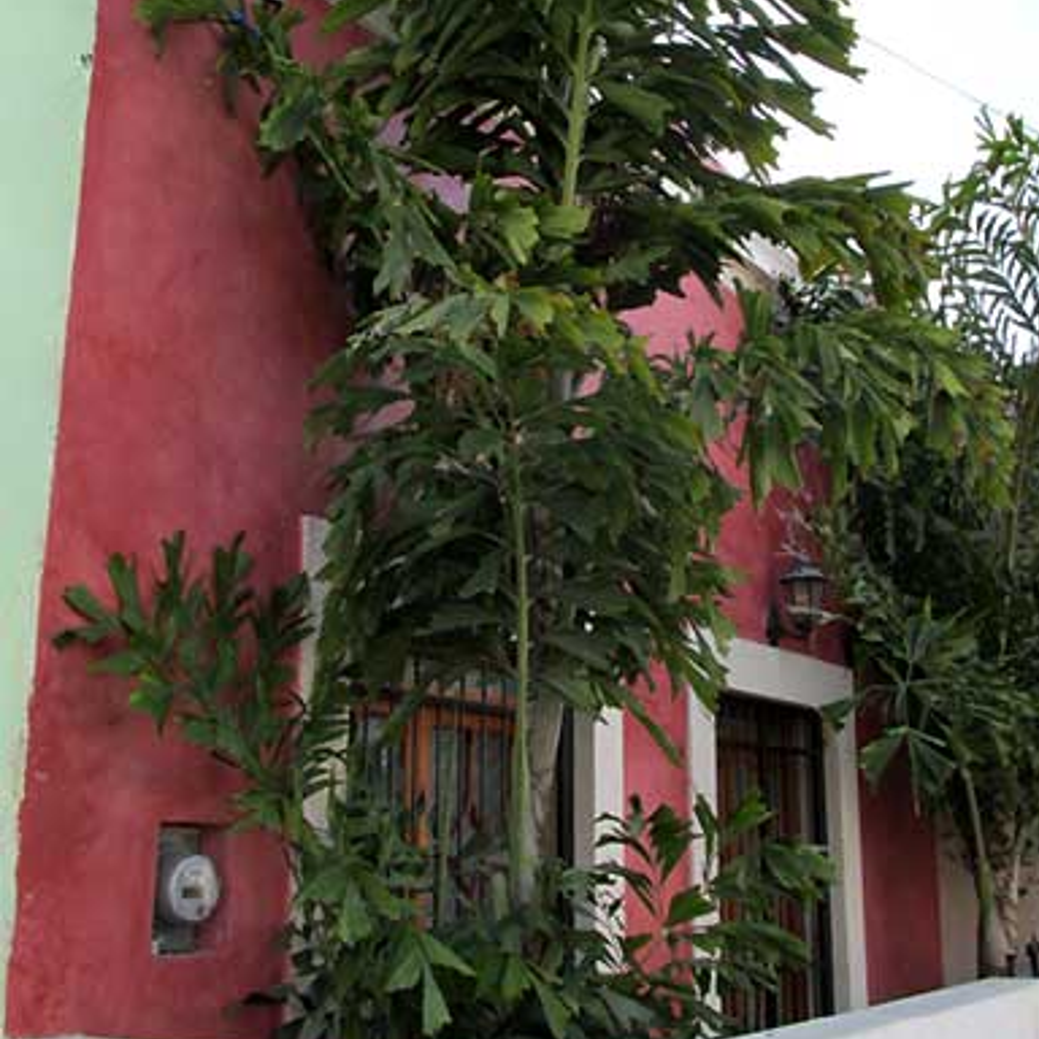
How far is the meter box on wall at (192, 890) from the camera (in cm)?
399.2
